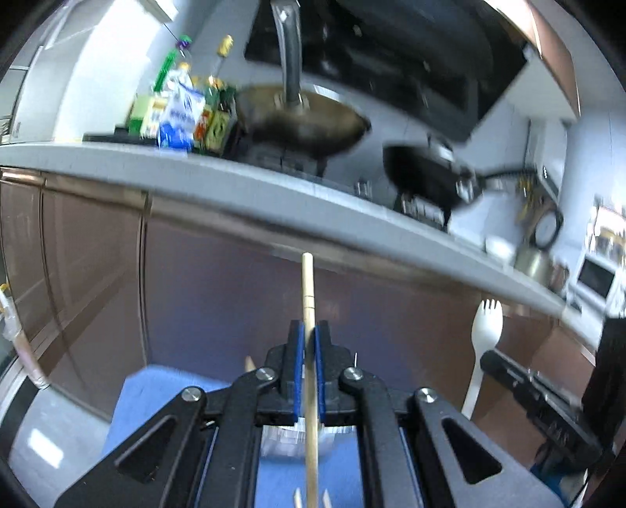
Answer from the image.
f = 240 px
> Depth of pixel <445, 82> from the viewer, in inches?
approx. 21.6 in
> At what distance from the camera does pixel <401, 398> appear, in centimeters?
approx. 7.0 cm
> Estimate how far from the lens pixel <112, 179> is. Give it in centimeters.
approx. 21.4 cm
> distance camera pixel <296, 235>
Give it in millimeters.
approx. 281 mm
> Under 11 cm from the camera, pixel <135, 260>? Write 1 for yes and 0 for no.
0
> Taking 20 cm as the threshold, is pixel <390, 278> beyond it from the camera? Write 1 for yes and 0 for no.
1
